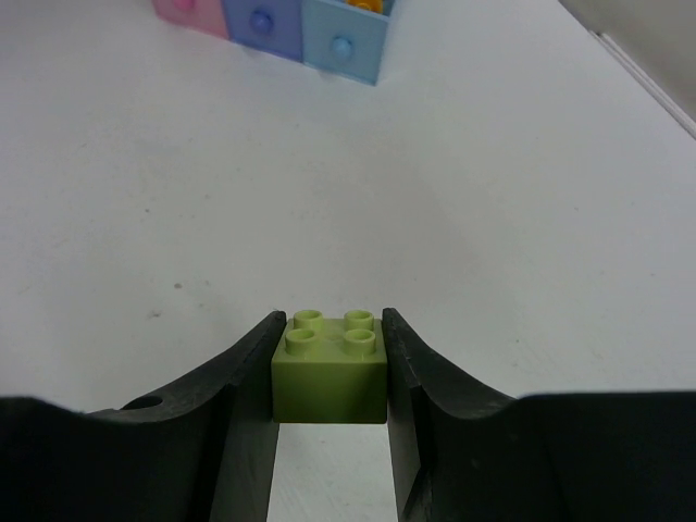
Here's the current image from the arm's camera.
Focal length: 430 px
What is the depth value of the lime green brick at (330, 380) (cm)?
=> about 11 centimeters
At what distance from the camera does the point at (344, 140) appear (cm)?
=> about 39 centimeters
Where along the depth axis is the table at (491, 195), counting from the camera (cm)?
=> about 38 centimeters
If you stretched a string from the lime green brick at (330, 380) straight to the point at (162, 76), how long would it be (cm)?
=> about 38 centimeters
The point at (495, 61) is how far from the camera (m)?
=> about 0.43 meters
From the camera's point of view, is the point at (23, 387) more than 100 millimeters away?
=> yes
